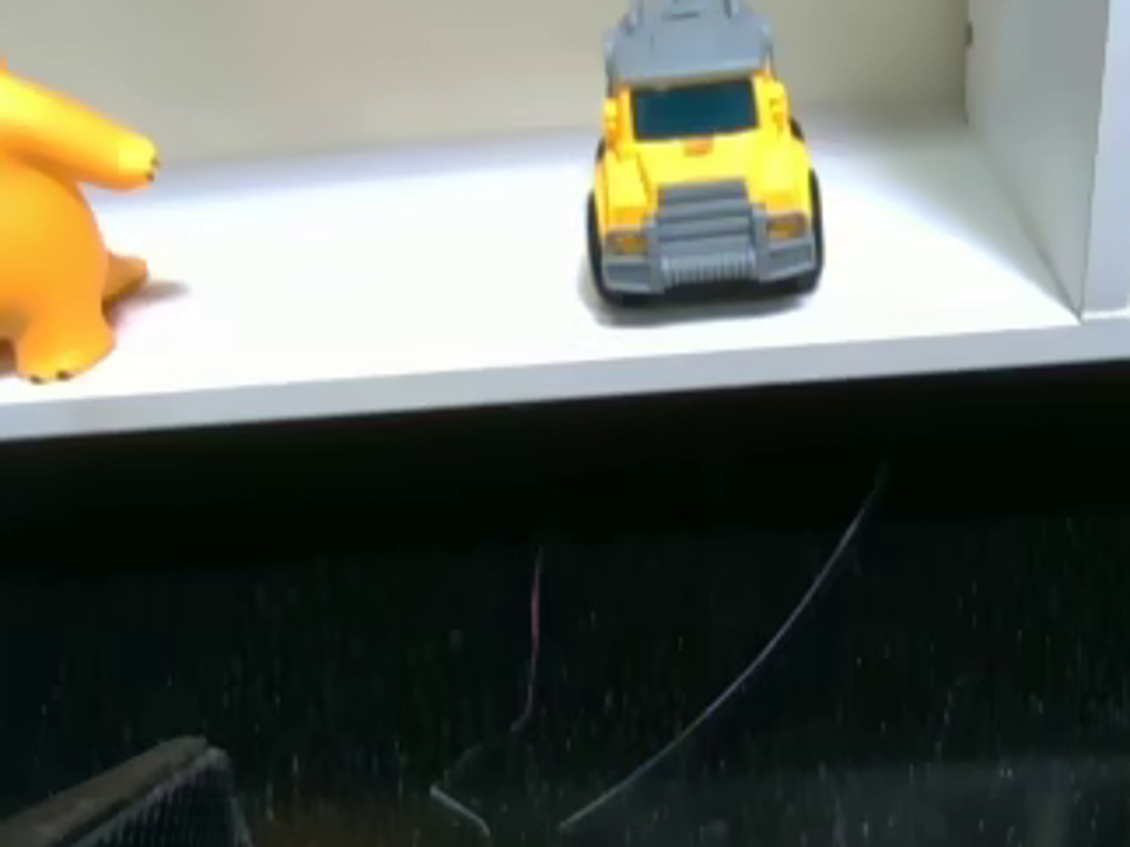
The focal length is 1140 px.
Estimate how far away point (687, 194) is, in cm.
26.6
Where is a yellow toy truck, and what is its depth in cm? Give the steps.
Location: (708, 183)
Edge pixels: (598, 152), (804, 135)
Size in the image = √((804 − 598)² + (152 − 135)²) = 207 px
Real size ≈ 5.1 cm
Depth = focal length × real size / size in the image = 1140 × 5.1 / 207 = 28.1 cm
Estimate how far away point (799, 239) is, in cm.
27.5
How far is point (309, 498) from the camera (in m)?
0.430
